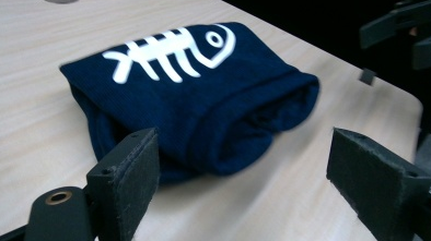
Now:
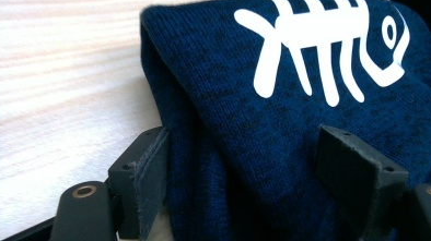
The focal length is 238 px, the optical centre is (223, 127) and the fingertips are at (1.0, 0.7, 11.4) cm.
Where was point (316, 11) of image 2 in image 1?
[153, 43]
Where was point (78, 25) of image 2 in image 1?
[36, 87]
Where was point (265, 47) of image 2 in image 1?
[121, 64]
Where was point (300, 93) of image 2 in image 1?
[148, 79]
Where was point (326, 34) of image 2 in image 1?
[161, 51]
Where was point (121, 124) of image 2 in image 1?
[68, 126]
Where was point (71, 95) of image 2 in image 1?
[38, 120]
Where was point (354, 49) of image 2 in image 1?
[188, 54]
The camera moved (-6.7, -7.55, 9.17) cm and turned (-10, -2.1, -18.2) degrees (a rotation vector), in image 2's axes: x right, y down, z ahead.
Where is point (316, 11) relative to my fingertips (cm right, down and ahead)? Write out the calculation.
Match in image 1: (153, 43)
Lens distortion: small
Without the rotation = (153, 43) rotated by (10, 2.1, 18.2) degrees = (195, -24)
Shift in x = 195 - 316 = -121 px
Pixels from centre = 195 - 223 = -28 px
Depth = (focal length * move right - pixels from centre * move ahead) / shift = (238 * (-6.7) - (-28) * 9.17) / (-121) = (-1594.6 - (-256.76)) / (-121) = -1337.84 / (-121) = 11.1 cm
Right of the camera = (x - centre x) * depth / focal length = (316 - 223) * 11.1 / 238 = 4.3 cm
Down from the camera = (y - centre y) * depth / focal length = (11 - 127) * 11.1 / 238 = -5.4 cm
From the fingertips = (right, down, depth) - fingertips = (4.3, -5.4, 11.1) - (1.0, 0.7, 11.4) = (3.3, -6.1, -0.3) cm
Between the fingers? no
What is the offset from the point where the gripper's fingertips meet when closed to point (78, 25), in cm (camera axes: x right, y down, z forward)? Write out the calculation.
Match in image 1: (36, 87)
Lens distortion: small
Without the rotation = (36, 87) rotated by (10, 2.1, 18.2) degrees = (67, -14)
Shift in y = -14 - 25 = -39 px
Pixels from centre = -14 - 127 = -141 px
Depth = (focal length * move down - pixels from centre * move ahead) / shift = (238 * (-7.55) - (-141) * 9.17) / (-39) = (-1796.9 - (-1292.97)) / (-39) = -503.93 / (-39) = 12.9 cm
Right of the camera = (x - centre x) * depth / focal length = (78 - 223) * 12.9 / 238 = -7.9 cm
Down from the camera = (y - centre y) * depth / focal length = (25 - 127) * 12.9 / 238 = -5.5 cm
From the fingertips = (right, down, depth) - fingertips = (-7.9, -5.5, 12.9) - (1.0, 0.7, 11.4) = (-8.9, -6.2, 1.5) cm
Between the fingers? no
